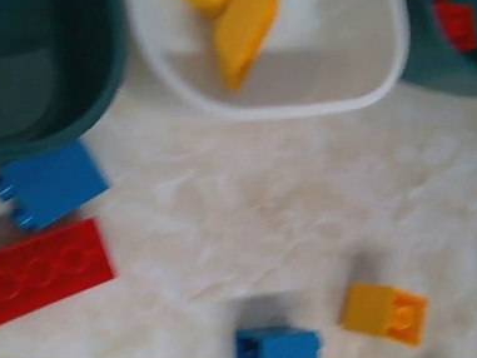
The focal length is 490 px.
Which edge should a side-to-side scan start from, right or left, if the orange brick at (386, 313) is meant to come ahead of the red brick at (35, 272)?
Right
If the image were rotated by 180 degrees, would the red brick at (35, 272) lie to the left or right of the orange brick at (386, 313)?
Right
